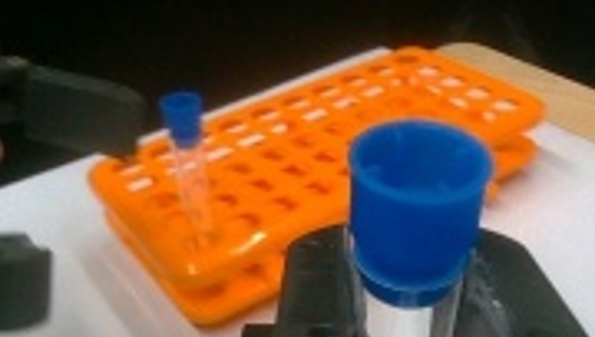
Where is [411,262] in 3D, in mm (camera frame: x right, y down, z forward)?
(11, 9, 70)

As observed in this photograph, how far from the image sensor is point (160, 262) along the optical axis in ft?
1.10

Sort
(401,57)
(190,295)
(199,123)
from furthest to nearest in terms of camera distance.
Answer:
(401,57), (190,295), (199,123)

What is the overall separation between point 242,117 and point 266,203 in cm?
9.6

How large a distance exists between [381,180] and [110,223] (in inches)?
14.00

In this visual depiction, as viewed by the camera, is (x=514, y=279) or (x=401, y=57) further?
(x=401, y=57)

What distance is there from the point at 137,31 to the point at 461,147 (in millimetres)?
1115

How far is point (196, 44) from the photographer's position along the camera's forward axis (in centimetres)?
122.6

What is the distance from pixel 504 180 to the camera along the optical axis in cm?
43.9

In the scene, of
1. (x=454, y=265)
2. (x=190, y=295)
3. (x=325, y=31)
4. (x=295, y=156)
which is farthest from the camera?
(x=325, y=31)

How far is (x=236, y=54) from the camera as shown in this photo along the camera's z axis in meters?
1.29

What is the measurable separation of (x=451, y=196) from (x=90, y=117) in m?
0.21

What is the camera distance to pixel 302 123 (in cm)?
42.6

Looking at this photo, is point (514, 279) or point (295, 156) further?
point (295, 156)

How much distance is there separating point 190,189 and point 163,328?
0.267ft

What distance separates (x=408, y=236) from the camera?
0.07 metres

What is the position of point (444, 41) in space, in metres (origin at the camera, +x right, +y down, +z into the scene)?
(0.335, -0.284, 1.652)

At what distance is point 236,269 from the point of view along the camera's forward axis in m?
0.33

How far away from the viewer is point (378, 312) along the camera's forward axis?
0.08 metres

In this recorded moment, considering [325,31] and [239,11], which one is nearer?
[239,11]

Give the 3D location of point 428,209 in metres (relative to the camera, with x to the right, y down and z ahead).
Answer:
(0.012, 0.004, 0.066)

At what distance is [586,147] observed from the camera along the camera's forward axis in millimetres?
464
